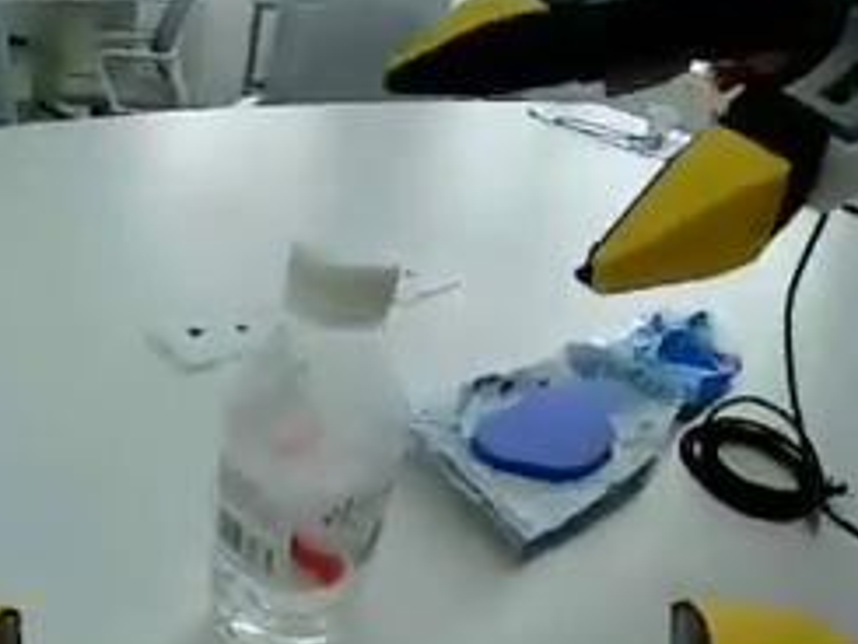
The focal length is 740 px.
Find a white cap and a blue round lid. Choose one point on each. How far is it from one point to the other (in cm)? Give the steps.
White cap: at (330, 295), depth ~ 20.7 cm
Blue round lid: at (548, 435), depth ~ 43.7 cm
Gap in the image plane ~ 15.7 cm
Depth gap = 43.7 - 20.7 = 23.0 cm
Distance = sqrt(gap in the image plane**2 + depth gap**2) = sqrt(15.7**2 + 23.0**2) = 27.8 cm
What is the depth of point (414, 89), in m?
0.188
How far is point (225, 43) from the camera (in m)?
3.874
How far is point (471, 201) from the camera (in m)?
0.911
